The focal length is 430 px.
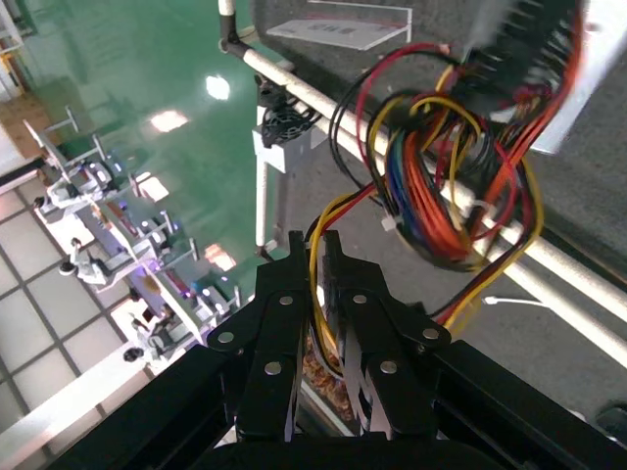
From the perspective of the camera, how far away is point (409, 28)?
2.160ft

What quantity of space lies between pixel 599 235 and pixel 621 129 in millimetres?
162

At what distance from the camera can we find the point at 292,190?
1212 millimetres

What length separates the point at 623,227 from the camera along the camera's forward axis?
1.926 feet

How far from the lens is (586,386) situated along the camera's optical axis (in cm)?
82.0

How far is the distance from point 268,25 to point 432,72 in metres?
0.388

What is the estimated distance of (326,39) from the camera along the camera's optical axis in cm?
65.6

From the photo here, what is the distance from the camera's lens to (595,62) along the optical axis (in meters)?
0.495

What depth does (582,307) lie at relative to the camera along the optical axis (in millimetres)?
658

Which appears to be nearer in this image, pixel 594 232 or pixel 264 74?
pixel 594 232

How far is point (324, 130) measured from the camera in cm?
82.5

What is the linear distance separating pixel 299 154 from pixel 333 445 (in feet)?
2.721

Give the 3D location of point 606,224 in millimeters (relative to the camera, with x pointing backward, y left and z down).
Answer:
(-600, -396, -14)

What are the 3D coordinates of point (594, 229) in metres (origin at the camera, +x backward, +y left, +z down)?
(-0.617, -0.390, -0.007)

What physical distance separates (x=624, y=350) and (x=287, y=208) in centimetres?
88.5

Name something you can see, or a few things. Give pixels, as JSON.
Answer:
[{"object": "power supply", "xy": [428, 201]}]

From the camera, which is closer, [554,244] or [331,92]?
[554,244]

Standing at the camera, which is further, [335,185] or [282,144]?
[335,185]
